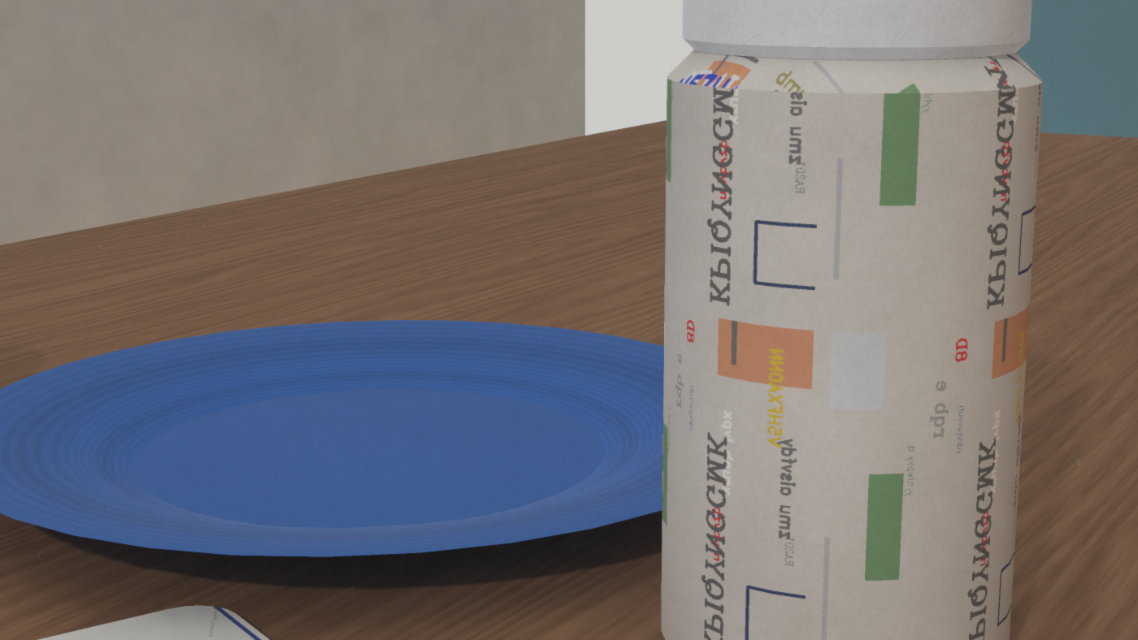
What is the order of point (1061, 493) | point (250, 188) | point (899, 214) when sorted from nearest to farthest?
point (899, 214), point (1061, 493), point (250, 188)

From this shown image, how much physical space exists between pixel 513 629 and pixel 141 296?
0.358 metres

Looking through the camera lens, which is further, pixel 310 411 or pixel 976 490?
pixel 310 411

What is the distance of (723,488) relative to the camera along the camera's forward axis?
0.940 feet

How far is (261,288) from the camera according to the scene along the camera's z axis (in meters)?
0.661

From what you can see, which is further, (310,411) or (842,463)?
(310,411)

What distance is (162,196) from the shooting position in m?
1.004

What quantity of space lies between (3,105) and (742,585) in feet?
2.340

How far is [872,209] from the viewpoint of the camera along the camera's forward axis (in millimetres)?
266

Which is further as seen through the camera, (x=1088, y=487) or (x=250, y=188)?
(x=250, y=188)

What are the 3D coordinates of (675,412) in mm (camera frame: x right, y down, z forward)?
(19, 17, 296)

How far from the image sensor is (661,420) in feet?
1.420

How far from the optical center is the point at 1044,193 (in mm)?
909

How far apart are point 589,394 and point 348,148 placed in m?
0.716

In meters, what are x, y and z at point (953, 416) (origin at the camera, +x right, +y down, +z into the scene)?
(0.064, 0.016, 0.277)

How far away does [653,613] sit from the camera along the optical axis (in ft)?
1.111

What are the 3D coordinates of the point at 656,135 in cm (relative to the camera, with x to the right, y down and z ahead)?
(6.3, -13.3, 119.3)

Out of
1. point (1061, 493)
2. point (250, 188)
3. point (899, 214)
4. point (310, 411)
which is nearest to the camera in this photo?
point (899, 214)

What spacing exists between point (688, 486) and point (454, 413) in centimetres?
17.5

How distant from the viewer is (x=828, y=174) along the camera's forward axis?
0.266 m

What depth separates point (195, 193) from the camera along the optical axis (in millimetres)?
1028

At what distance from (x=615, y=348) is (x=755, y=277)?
22.1 centimetres

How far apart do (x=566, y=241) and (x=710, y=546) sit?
480 mm
